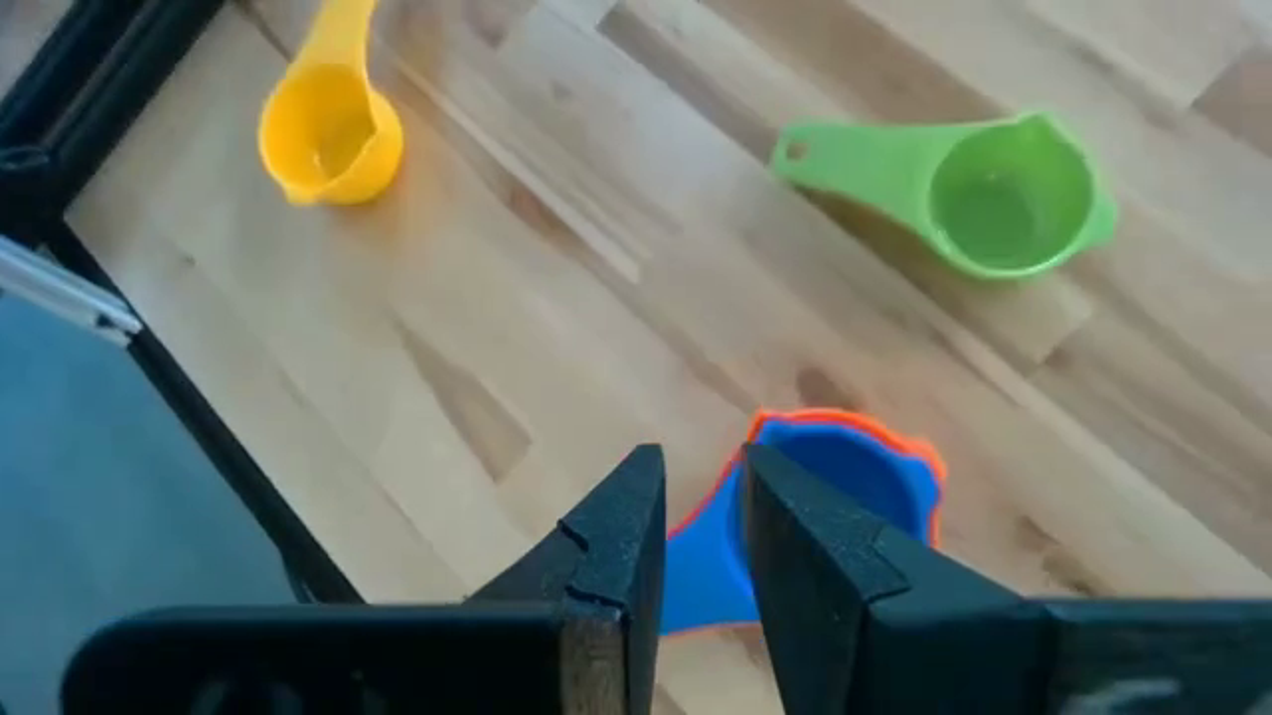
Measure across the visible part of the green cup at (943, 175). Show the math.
Physical span ≈ 5.7 cm
Edge pixels: (941, 126), (947, 259)
Span in pixels = √((947 - 941)² + (259 - 126)²) = 133 px
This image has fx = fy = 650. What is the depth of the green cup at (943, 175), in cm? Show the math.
Depth = focal length · physical span / span in pixels = 650 · 5.7 / 133 = 27.9 cm
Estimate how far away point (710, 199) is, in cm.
32.7
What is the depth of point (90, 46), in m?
0.417
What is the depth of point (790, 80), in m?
0.322
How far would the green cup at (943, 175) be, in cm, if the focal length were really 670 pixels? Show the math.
Depth = focal length · physical span / span in pixels = 670 · 5.7 / 133 = 28.7 cm
